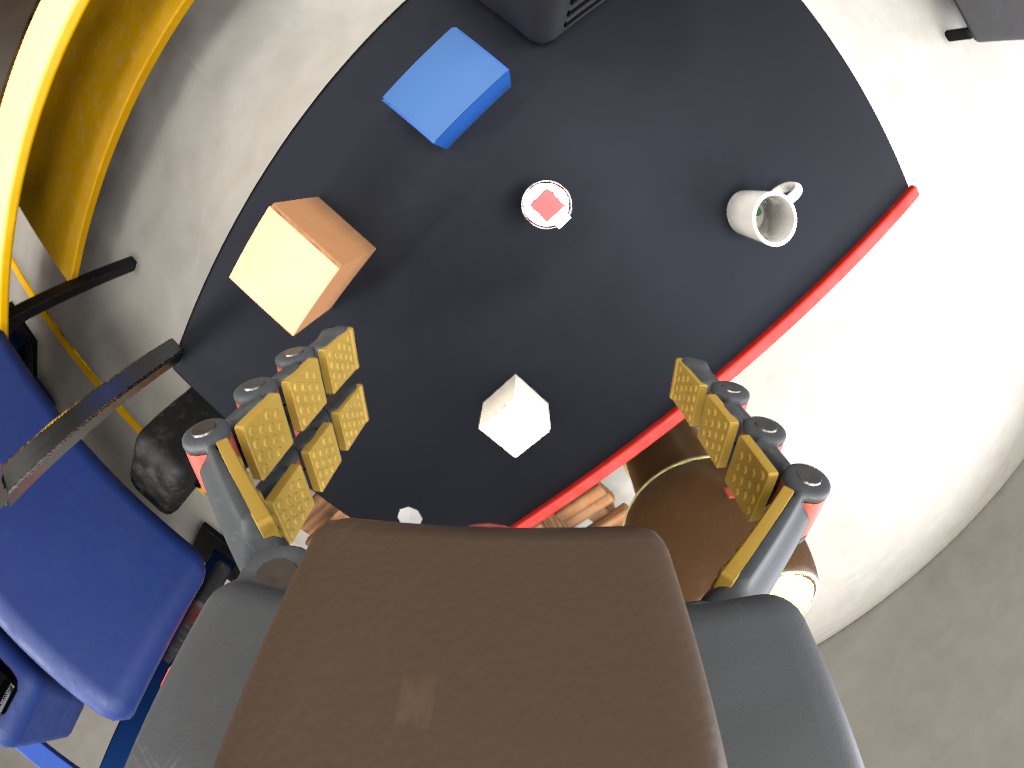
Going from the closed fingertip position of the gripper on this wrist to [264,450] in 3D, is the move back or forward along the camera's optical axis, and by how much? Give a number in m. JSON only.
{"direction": "back", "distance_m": 0.069}

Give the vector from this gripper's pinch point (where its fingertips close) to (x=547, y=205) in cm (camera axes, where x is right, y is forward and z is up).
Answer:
(2.7, 13.8, 13.8)

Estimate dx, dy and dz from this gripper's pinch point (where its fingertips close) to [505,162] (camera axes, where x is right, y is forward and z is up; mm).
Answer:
(-9, 235, 236)

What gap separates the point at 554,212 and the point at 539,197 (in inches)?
0.67

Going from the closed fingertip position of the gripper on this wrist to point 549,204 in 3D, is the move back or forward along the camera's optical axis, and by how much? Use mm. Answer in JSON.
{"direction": "forward", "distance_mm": 138}

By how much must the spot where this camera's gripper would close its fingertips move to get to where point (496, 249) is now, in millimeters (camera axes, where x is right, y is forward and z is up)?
(-19, 280, 148)

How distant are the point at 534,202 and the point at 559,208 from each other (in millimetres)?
20

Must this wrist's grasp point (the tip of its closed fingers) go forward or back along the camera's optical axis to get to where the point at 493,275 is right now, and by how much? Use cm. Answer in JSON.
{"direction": "forward", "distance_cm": 29.4}

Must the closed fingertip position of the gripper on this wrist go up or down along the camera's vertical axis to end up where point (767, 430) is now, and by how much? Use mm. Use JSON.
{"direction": "down", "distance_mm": 18}

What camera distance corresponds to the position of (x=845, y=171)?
0.369 meters

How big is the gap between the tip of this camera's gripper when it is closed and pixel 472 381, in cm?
36.1

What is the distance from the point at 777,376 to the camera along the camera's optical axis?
1.522m

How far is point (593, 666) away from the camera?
2.1cm

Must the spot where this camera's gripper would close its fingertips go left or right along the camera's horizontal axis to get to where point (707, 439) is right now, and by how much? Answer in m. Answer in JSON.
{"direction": "right", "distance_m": 0.066}

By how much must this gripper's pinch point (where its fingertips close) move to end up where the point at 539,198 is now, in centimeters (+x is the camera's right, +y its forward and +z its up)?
(2.0, 13.6, 14.3)

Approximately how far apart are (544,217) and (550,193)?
0.020 m

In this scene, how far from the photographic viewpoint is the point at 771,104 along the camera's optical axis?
34.6cm

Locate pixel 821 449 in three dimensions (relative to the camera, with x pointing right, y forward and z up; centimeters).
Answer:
(159.2, 169.8, -33.7)

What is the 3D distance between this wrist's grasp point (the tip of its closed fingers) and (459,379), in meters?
0.363

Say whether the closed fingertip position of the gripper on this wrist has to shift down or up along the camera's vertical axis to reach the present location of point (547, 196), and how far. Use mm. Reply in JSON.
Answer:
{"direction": "up", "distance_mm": 144}
